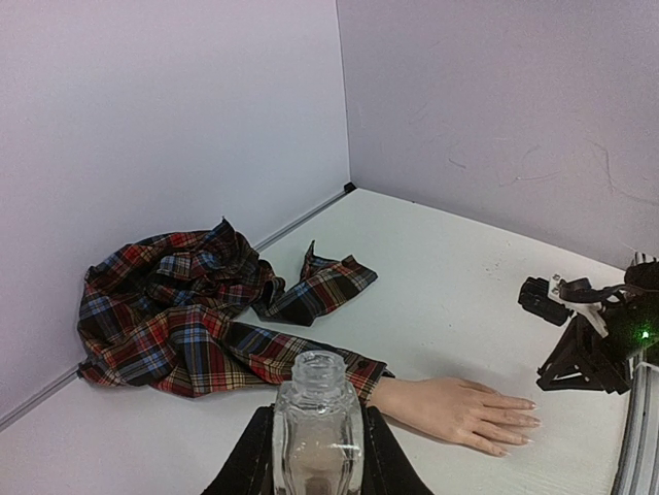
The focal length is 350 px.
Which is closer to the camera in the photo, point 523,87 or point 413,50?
point 523,87

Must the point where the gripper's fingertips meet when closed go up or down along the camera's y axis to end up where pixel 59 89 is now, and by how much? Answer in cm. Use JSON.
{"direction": "up", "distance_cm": 26.3}

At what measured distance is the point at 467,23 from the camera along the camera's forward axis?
560 mm

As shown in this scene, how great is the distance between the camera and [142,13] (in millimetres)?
414

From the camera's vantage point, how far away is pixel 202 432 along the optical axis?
1.250 ft

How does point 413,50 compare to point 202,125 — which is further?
point 413,50

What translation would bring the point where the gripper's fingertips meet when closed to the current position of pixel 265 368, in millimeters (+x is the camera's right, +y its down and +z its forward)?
(-68, 103, 310)

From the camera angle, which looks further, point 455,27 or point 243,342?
point 455,27

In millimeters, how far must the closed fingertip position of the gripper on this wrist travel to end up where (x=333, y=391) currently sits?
19

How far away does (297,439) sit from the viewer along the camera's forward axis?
7.3 cm

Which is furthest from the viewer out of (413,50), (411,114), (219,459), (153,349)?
(411,114)

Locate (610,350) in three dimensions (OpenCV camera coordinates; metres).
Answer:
(0.268, 0.100, 0.236)

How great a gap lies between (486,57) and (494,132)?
156 millimetres

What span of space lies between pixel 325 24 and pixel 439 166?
42.9 centimetres

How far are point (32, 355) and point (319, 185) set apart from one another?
72.5 centimetres

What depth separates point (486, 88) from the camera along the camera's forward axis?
60.5 centimetres

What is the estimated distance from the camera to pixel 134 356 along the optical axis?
1.373 ft

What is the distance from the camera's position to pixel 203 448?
362mm

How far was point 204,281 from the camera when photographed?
0.531 m

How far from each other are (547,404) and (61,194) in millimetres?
721

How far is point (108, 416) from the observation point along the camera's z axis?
396 millimetres

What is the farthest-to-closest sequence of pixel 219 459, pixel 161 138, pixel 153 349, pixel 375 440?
pixel 161 138
pixel 153 349
pixel 219 459
pixel 375 440

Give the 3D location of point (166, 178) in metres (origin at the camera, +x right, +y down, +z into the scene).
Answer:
(-0.259, -0.104, 0.544)

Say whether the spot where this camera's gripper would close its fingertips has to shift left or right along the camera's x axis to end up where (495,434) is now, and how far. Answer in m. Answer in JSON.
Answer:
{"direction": "right", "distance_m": 0.197}

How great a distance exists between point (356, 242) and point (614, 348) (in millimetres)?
518

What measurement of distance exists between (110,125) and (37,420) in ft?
1.566

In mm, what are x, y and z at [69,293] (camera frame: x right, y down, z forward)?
(-396, 82, 452)
